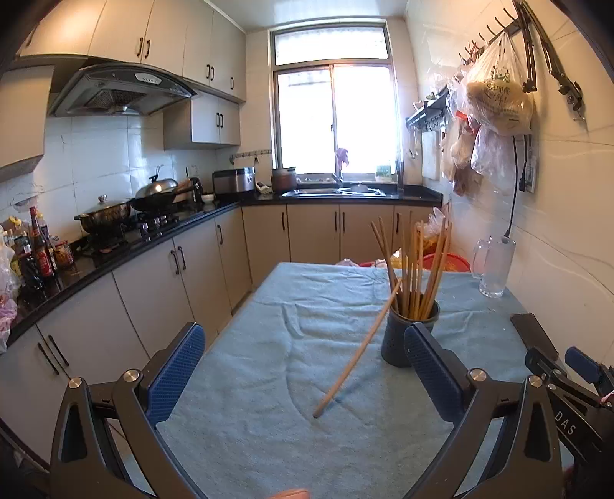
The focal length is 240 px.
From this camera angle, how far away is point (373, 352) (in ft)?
1.202

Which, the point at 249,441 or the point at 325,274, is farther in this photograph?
the point at 325,274

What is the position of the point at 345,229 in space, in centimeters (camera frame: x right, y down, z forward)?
(27.3, -17.6, 158.3)

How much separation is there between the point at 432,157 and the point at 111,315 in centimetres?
203.1

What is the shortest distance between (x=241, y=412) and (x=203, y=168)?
215.1cm

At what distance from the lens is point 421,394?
27.0 centimetres

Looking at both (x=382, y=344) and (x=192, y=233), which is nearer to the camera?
(x=382, y=344)

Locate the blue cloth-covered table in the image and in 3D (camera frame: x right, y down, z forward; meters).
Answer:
(250, 434), at (-0.070, 0.225, 0.229)

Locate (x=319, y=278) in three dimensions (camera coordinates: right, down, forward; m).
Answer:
(0.037, 0.061, 0.627)

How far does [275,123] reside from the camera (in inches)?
77.16

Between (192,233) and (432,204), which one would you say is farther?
(432,204)

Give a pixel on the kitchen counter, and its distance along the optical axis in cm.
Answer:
[115, 257], 69.1 cm

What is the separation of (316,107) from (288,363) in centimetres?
217.8

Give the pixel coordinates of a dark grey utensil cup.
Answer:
(398,342)

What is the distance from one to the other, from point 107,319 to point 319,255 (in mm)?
1386

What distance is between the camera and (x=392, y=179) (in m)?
1.899

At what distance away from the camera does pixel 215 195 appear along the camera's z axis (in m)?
1.712

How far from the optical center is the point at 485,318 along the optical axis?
401 millimetres

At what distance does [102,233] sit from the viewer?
0.800 metres

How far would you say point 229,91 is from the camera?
1.542m
